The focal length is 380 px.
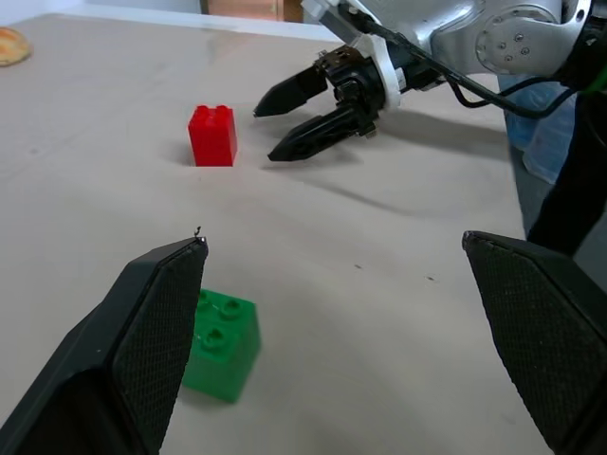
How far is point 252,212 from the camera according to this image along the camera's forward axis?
278mm

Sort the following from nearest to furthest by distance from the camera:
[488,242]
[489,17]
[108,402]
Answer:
[108,402] < [488,242] < [489,17]

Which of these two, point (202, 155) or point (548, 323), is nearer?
point (548, 323)

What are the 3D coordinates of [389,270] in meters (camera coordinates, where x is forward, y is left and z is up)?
(0.237, -0.054, -0.026)

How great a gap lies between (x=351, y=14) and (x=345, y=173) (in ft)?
0.394

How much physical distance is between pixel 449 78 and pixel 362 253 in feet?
0.505

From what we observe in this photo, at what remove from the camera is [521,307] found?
0.251 feet

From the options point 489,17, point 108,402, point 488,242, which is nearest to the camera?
point 108,402

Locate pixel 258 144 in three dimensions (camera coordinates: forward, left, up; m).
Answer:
(0.351, 0.042, 0.079)

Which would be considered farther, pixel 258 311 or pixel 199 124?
pixel 199 124

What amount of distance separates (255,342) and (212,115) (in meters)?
0.201

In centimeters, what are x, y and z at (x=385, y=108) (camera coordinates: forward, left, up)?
(29.5, -6.5, 9.5)

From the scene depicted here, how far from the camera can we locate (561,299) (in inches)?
2.57

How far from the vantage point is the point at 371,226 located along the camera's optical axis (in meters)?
0.270

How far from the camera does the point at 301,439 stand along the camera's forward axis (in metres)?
0.164

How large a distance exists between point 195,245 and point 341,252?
16.4cm

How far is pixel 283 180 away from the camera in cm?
31.1

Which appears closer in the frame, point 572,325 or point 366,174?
point 572,325

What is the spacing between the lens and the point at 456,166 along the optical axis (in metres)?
0.325

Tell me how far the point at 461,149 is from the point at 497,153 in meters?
0.032

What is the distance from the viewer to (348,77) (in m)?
0.284

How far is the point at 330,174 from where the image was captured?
318 millimetres

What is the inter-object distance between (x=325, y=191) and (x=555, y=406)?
9.60 inches
